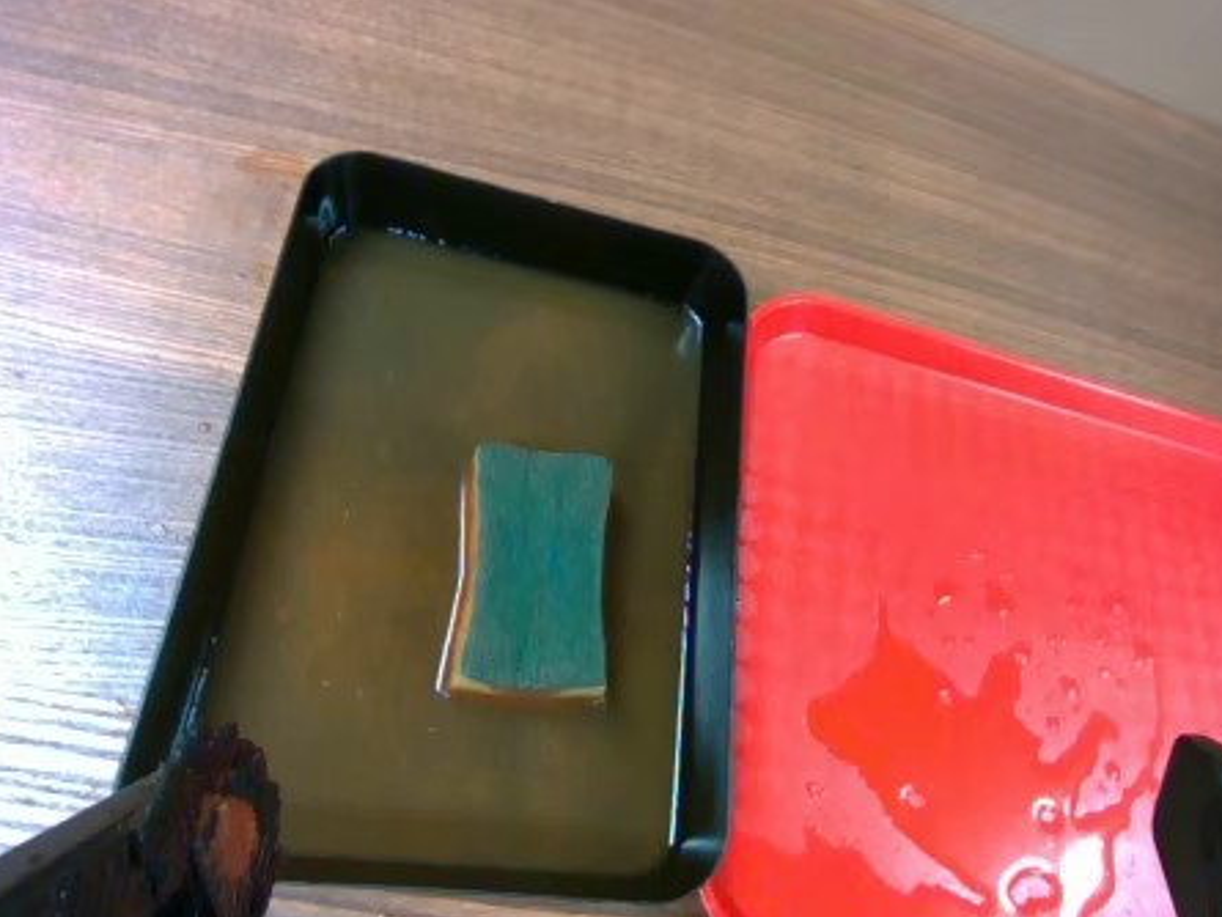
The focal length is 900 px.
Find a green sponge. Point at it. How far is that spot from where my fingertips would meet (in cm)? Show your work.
Where the fingertips would meet: at (709, 787), depth ≈ 9.5 cm
Green sponge: at (536, 564), depth ≈ 32.4 cm
Ahead = object depth − fingertip depth = 32.4 − 9.5 = 22.9 cm
Right of the fingertips ≈ -6.5 cm
Down from the fingertips ≈ 0.0 cm
Distance = √(ahead² + right² + down²) = √(22.9² + (-6.5)² + 0.0²) = 23.8 cm
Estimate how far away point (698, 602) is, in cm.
36.9
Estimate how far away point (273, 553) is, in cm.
32.3
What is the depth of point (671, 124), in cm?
47.9
